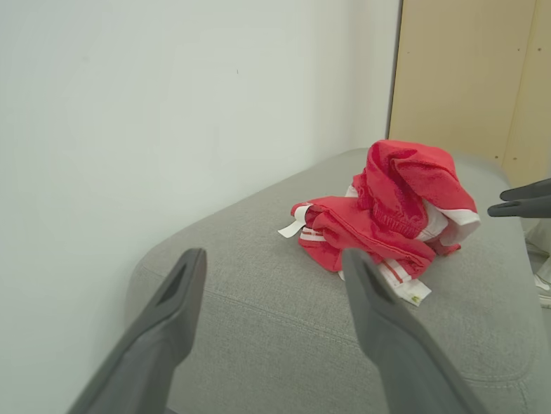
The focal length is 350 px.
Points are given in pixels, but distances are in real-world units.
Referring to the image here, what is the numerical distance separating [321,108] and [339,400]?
893 mm

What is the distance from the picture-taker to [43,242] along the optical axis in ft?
1.427

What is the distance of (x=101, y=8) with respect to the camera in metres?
0.435

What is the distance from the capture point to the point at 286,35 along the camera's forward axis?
0.819 metres

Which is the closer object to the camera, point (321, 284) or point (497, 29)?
point (321, 284)

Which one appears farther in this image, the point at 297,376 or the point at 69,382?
the point at 69,382

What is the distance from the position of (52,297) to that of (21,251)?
3.25 inches

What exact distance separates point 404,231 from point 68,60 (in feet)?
1.462

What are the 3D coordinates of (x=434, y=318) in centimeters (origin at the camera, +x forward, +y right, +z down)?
(33.2, 15.8, 11.1)

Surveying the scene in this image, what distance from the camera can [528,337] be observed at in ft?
1.068

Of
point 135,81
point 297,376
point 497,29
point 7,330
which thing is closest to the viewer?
point 297,376

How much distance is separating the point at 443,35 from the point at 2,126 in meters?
1.849

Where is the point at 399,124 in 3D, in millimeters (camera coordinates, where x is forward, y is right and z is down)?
(1852, 677, -447)

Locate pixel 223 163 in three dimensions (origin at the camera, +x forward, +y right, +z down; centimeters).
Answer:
(71.3, -10.6, -8.9)

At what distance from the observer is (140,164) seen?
0.538 meters

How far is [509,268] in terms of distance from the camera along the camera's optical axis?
0.416 m

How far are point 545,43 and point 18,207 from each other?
197.9cm

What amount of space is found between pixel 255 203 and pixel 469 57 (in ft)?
5.080

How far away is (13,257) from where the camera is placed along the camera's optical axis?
0.408 m

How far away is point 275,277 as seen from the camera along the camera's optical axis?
0.408 metres

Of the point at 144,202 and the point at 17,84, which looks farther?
the point at 144,202

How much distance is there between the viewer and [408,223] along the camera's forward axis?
35.4 cm

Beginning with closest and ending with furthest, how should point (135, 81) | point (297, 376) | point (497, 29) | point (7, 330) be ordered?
point (297, 376) → point (7, 330) → point (135, 81) → point (497, 29)
